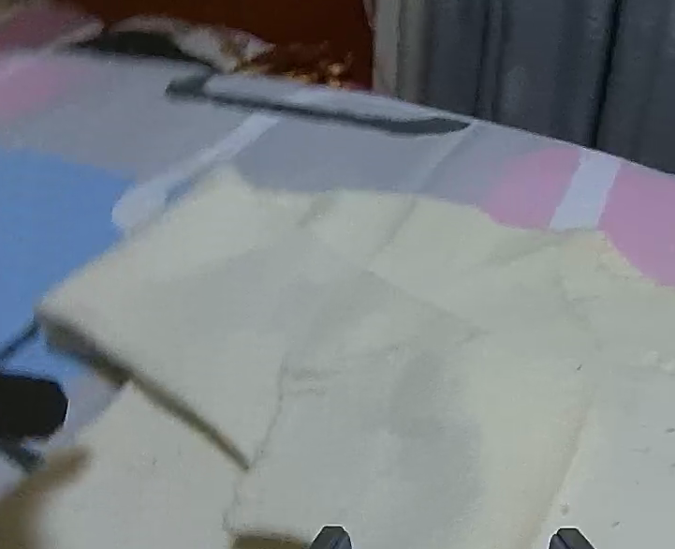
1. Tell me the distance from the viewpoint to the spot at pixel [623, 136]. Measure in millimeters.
Around 1168 millimeters.
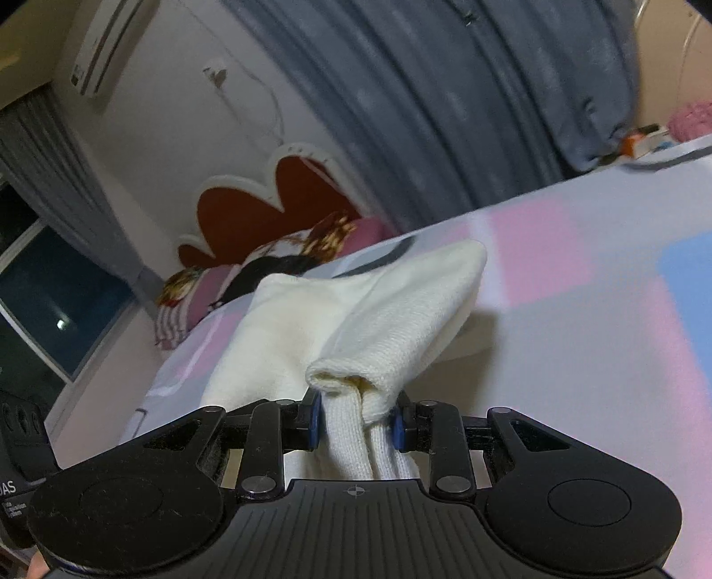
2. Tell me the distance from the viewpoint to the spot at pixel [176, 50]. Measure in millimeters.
Around 1056 millimeters.
